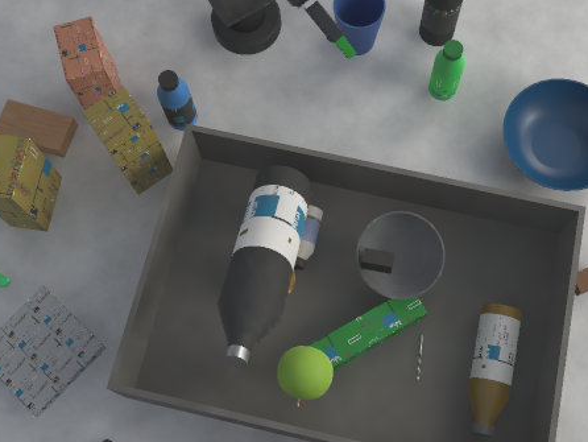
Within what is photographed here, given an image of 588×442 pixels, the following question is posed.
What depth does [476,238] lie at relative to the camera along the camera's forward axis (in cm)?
134.2

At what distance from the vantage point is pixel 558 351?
1181 mm

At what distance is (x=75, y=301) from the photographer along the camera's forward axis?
1340mm

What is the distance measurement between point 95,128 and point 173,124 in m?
0.21

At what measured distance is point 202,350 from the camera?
1307mm

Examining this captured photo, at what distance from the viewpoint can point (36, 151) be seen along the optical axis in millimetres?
1278

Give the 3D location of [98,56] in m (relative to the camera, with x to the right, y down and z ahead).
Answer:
(-0.292, -0.246, 1.280)

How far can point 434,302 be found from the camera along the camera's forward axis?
1314 millimetres

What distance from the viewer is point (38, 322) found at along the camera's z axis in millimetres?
1312

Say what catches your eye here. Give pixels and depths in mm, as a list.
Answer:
- block [377,260]: 1253 mm
- bowl [408,251]: 1287 mm

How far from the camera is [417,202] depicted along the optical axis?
4.443ft

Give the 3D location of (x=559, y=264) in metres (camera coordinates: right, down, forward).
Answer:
(0.401, 0.066, 1.286)

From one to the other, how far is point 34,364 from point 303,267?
42.4cm
